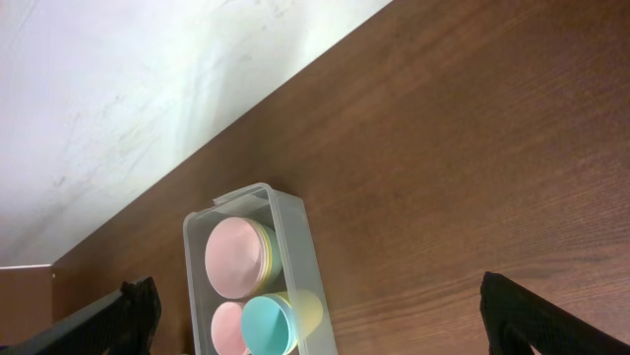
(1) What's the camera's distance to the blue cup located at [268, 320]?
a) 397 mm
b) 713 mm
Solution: a
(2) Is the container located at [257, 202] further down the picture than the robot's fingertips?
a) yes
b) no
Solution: b
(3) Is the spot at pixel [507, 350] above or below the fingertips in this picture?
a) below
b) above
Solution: a
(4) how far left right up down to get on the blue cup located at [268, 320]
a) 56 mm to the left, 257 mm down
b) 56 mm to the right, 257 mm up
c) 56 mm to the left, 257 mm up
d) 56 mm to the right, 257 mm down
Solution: a
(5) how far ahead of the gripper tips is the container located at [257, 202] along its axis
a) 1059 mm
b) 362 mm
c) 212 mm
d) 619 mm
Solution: b
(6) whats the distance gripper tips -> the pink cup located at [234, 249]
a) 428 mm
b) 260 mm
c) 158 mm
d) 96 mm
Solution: a
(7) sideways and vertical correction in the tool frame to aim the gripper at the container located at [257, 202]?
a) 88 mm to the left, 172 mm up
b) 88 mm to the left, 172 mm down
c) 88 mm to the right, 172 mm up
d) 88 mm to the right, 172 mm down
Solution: b
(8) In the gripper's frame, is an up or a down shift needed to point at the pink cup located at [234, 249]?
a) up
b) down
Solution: b
